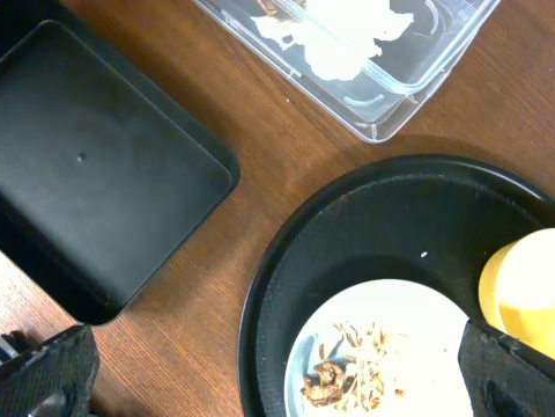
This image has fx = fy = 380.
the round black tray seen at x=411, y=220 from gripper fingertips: 29.8 centimetres
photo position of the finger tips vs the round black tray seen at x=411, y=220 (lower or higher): lower
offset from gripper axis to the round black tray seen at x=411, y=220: 12.6 centimetres right / 9.8 centimetres down
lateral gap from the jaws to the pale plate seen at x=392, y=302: 10.2 centimetres right
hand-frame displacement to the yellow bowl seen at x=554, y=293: 25.9 centimetres right / 15.5 centimetres down / 21.2 centimetres forward
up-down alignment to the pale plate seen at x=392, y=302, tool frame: 15.6 centimetres down
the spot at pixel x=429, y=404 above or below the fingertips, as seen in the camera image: below
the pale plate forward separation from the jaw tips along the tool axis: 20.1 centimetres
